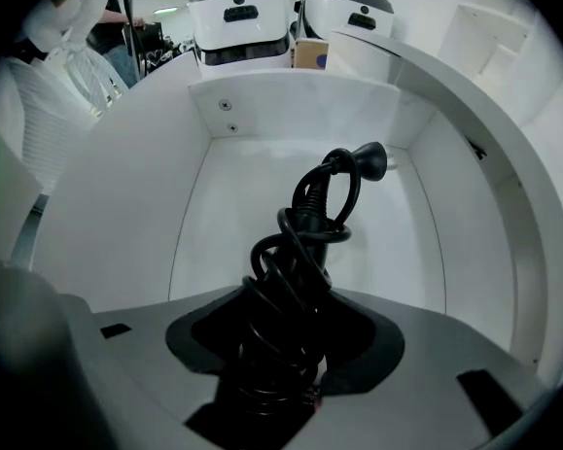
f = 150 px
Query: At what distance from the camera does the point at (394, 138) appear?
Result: 6.0 in.
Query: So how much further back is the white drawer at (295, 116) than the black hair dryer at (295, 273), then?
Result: 2.8 in.
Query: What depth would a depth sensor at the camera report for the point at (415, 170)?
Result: 5.9 in.
